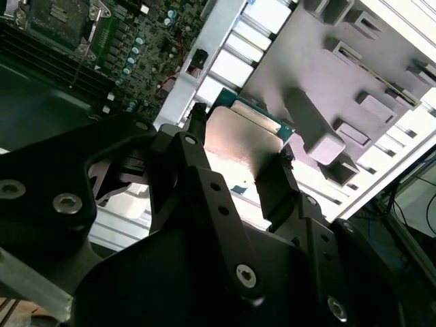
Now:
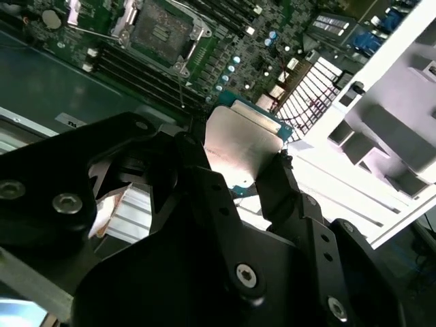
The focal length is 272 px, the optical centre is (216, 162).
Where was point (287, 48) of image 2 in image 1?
[187, 28]
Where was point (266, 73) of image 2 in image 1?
[171, 55]
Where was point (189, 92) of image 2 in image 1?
[99, 76]
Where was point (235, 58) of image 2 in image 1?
[137, 40]
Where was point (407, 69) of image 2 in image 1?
[323, 51]
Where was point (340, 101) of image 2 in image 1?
[187, 72]
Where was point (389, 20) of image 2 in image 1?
out of view
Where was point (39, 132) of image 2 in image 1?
out of view
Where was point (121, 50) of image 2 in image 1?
[22, 31]
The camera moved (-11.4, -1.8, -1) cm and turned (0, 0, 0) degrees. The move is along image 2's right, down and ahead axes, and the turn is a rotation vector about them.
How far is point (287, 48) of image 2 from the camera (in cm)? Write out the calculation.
Match in image 1: (187, 28)
Lens distortion: small
Without the rotation = (187, 28) rotated by (0, 0, 0) degrees = (187, 28)
Disparity in x = 187 - 287 = -100 px
Pixels from centre = 187 - 216 = -29 px
Depth = (focal length * move right - pixels from centre * move ahead) / disparity = (272 * (-11.4) - (-29) * (-1)) / (-100) = (-3100.8 - 29) / (-100) = -3129.8 / (-100) = 31.3 cm
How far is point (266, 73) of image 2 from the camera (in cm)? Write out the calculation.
Match in image 1: (171, 55)
Lens distortion: small
Without the rotation = (171, 55) rotated by (0, 0, 0) degrees = (171, 55)
Disparity in x = 171 - 266 = -95 px
Pixels from centre = 171 - 216 = -45 px
Depth = (focal length * move right - pixels from centre * move ahead) / disparity = (272 * (-11.4) - (-45) * (-1)) / (-95) = (-3100.8 - 45) / (-95) = -3145.8 / (-95) = 33.1 cm
